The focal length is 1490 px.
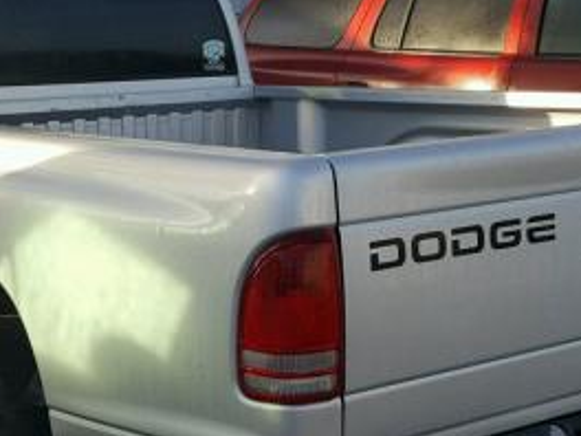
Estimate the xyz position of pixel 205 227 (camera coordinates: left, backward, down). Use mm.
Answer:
(171, -3018, 20)

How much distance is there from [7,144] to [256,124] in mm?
2021

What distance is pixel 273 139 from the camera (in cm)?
554

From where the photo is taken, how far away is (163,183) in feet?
10.4

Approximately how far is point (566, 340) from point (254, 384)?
80cm

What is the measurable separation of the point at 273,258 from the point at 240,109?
8.66 ft

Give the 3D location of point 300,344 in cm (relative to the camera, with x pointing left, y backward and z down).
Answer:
(-2, -292, 25)

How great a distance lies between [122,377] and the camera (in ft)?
10.6

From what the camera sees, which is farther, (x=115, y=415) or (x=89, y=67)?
(x=89, y=67)

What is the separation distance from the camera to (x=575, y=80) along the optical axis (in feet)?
21.9

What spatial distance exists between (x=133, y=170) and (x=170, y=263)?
0.91ft

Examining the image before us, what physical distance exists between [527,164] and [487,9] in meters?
4.00

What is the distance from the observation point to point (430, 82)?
7.15 meters

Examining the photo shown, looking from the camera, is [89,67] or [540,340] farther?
[89,67]

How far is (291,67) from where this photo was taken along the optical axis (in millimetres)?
7785

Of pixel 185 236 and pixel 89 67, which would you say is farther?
pixel 89 67

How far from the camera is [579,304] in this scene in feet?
11.1

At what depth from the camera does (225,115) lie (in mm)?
5450

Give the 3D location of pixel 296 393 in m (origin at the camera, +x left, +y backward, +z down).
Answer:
(-0.01, -2.93, 0.34)

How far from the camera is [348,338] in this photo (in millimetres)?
2962

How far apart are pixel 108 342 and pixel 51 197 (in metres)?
0.39
